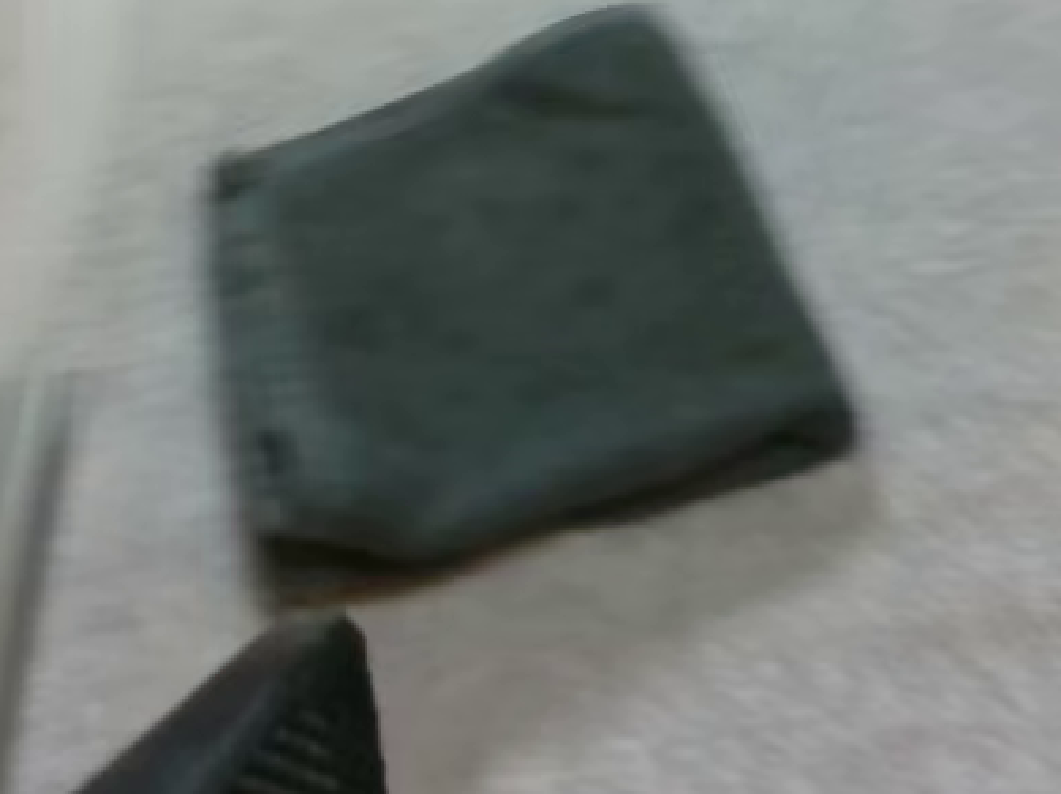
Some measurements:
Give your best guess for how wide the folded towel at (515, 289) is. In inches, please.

5.5 inches.

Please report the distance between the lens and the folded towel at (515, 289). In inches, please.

16.3 inches.

